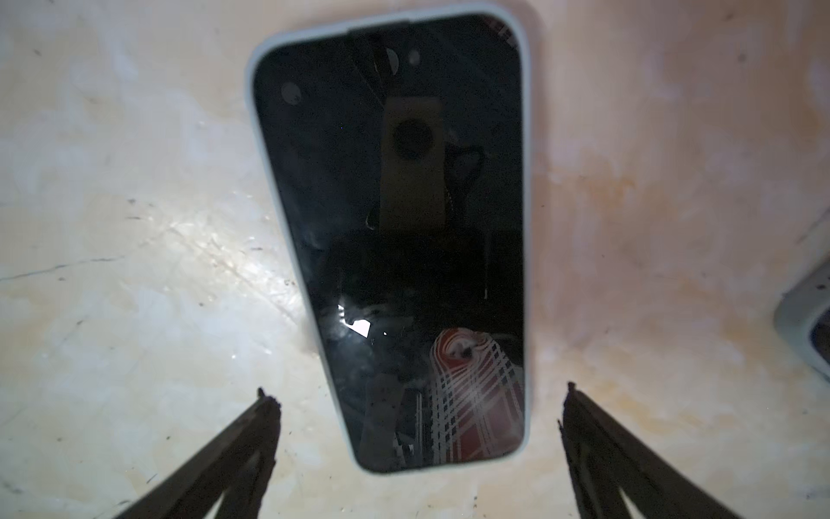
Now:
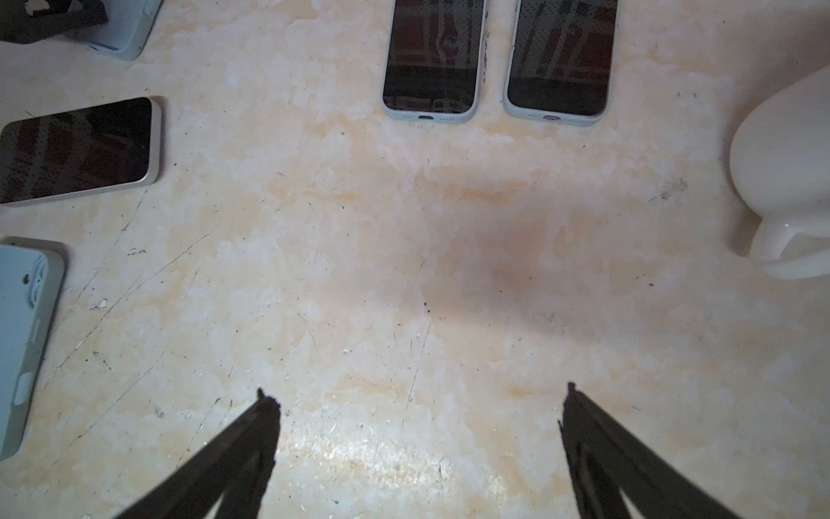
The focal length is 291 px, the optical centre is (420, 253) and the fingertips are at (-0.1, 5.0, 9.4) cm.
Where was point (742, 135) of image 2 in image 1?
out of view
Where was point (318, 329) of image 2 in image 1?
[311, 476]
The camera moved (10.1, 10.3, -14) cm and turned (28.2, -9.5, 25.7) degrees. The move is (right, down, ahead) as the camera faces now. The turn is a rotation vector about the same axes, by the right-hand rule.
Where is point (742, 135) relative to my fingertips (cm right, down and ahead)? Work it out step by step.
In image 1: out of view, so can't triangulate
Depth by eye ≈ 19.2 cm
Right of the camera ≈ 21.3 cm
Down from the camera ≈ -7.3 cm
From the fingertips = (right, down, depth) − fingertips = (21.3, -7.3, 19.2) − (-0.1, 5.0, 9.4) = (21.4, -12.3, 9.8) cm
Between the fingers? no
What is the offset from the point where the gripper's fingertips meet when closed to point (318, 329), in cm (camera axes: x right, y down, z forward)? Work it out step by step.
In image 1: (311, 476)
Lens distortion: small
Without the rotation = (311, 476) rotated by (-28.2, 9.5, -25.7) degrees = (541, 930)
Disparity in y = 930 − 329 = 601 px
Pixels from centre = 930 − 253 = 677 px
Depth = (focal length × move down − pixels from centre × move ahead) ÷ disparity = (291 × 10.3 − 677 × (-14)) ÷ 601 = (2997.3 − (-9478)) ÷ 601 = 12475.3 ÷ 601 = 20.8 cm
Right of the camera ≈ -7.3 cm
Down from the camera ≈ 5.1 cm
From the fingertips = (right, down, depth) − fingertips = (-7.3, 5.1, 20.8) − (-0.1, 5.0, 9.4) = (-7.2, 0.1, 11.4) cm
Between the fingers? no
